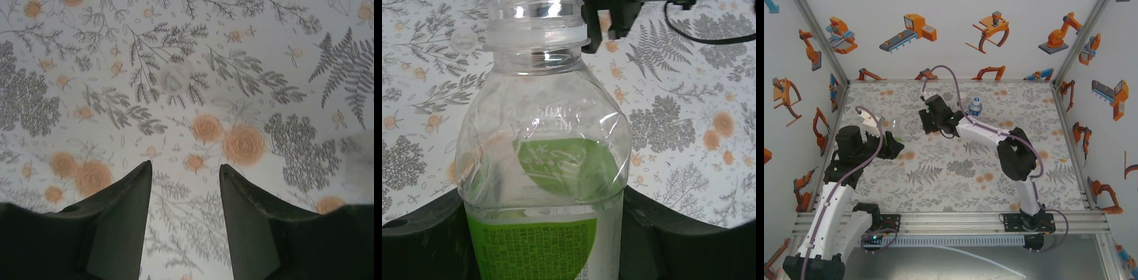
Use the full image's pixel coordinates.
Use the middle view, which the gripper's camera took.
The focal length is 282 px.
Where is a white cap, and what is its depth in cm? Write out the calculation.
Pixel: (464, 38)
Edge pixels: (455, 29), (473, 50)
Size in the image = √((473 − 455)² + (50 − 29)²) = 28 px
True size ≈ 3.7 cm
Depth = focal length × true size / size in the image = 282 × 3.7 / 28 = 37.3 cm
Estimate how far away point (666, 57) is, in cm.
44.9
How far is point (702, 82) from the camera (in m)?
0.457
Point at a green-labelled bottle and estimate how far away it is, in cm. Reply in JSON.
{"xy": [541, 179], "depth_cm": 7.8}
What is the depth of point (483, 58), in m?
0.366
